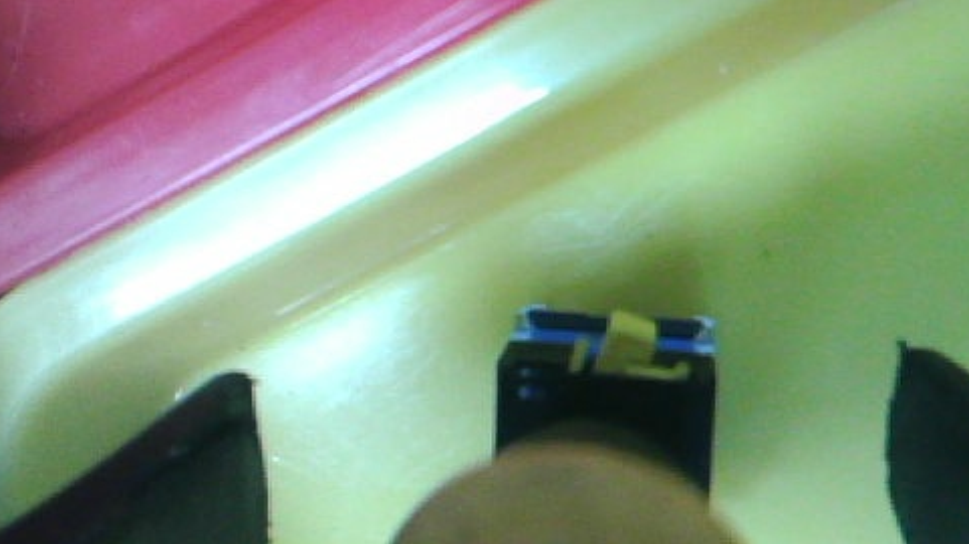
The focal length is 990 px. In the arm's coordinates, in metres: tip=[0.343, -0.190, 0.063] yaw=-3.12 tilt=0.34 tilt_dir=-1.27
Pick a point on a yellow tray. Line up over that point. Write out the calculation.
Yellow tray: at (899, 95)
Going straight down, the gripper lands at: (593, 440)
Offset right in the image: about 0.045 m
Offset up in the image: about 0.041 m
Image right, in the arm's axes = (cos(yaw), sin(yaw)) = (cos(-3.12), sin(-3.12)) = (-1.000, -0.022)
Image up, in the arm's axes = (-sin(yaw), cos(yaw)) = (0.022, -1.000)
Move = offset right * image right + offset up * image up = 0.045 * (-1.000, -0.022) + 0.041 * (0.022, -1.000) = (-0.044, -0.042) m
Target = tip + move = (0.343, -0.190) + (-0.044, -0.042) = (0.299, -0.232) m
Distance to move = sqrt((-0.044)^2 + (-0.042)^2) = 0.061 m
Lined up already (within 0.02 m)? 0.061 >= 0.02, so no
